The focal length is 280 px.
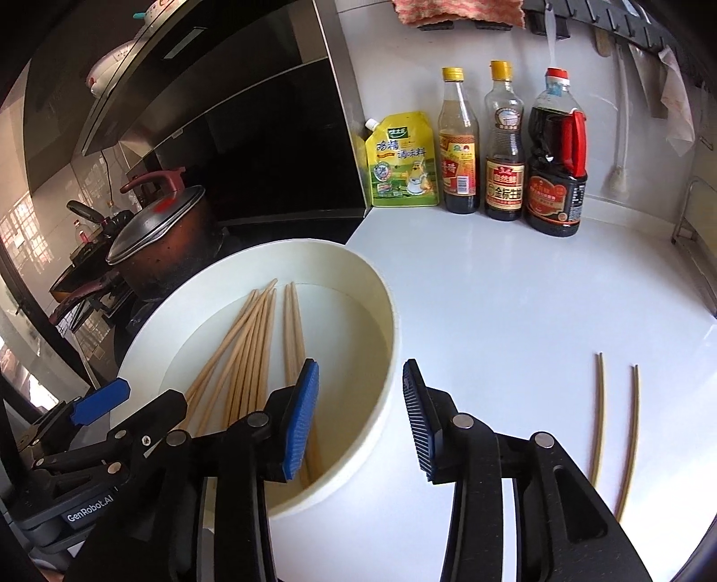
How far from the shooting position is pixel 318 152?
1.400ft

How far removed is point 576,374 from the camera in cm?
19.5

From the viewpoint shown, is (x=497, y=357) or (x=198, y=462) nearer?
(x=198, y=462)

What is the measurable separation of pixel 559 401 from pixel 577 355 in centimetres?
5.8

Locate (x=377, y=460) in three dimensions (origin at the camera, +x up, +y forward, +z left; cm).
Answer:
(-12.2, 19.1, -1.3)

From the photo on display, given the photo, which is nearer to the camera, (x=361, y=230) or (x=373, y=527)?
(x=373, y=527)

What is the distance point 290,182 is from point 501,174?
384 millimetres

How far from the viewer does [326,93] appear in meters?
0.340

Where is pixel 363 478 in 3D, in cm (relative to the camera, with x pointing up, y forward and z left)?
(-13.3, 18.3, -0.2)

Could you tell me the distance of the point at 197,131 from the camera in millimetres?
457

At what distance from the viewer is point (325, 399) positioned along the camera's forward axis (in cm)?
21.4

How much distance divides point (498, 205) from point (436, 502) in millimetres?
408

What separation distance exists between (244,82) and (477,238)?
502 millimetres

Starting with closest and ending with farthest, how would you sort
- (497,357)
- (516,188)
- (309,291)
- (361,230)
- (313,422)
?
(313,422) → (497,357) → (309,291) → (516,188) → (361,230)

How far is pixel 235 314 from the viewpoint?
1.032 ft

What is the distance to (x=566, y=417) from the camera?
17.2 cm

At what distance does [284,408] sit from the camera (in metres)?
0.087

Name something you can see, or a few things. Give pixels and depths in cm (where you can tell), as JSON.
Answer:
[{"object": "basin", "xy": [386, 314]}, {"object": "white counter", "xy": [493, 305], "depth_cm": 27.8}, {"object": "yellow seasoning pouch", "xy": [403, 161], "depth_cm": 44.1}]
